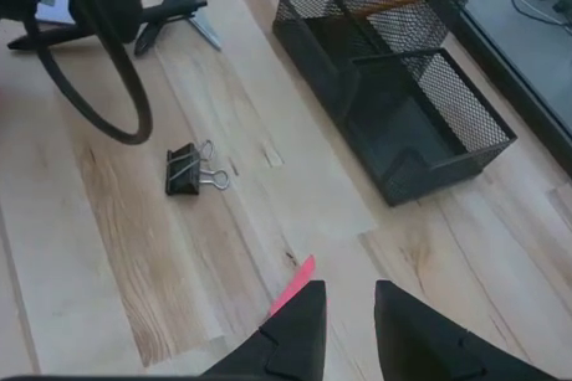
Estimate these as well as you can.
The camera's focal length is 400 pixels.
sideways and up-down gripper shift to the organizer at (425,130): 9.1 centimetres to the right, 0.8 centimetres up
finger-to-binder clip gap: 18.1 centimetres
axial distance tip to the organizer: 27.1 centimetres
